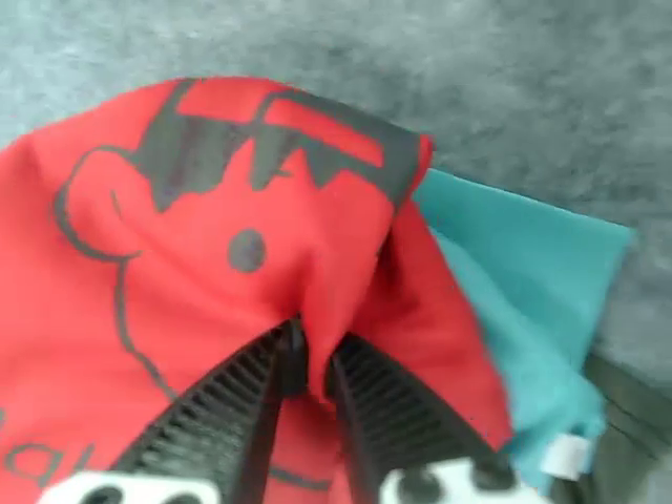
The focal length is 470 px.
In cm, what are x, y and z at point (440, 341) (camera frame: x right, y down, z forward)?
(2.8, 2.4, 12.7)

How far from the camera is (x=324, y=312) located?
12.2cm

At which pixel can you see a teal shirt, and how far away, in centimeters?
(524, 273), 15.5 centimeters

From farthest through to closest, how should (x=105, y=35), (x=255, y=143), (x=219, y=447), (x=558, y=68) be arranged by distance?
1. (x=105, y=35)
2. (x=558, y=68)
3. (x=255, y=143)
4. (x=219, y=447)

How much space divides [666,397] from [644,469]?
0.026 m

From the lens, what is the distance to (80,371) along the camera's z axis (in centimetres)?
14.2

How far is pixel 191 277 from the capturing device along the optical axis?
0.136m

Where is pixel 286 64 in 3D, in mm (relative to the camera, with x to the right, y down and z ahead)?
(-18, -67, 170)

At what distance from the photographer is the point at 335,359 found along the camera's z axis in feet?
0.375

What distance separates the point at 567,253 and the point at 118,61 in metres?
0.177

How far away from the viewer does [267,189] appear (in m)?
0.127

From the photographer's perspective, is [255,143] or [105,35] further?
[105,35]

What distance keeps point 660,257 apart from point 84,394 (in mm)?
183

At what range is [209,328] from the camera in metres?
0.136

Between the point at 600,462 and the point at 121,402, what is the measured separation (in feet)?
0.504

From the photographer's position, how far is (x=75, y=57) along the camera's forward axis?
186mm

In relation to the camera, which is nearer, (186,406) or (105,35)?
(186,406)

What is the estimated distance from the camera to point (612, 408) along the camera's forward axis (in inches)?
6.14
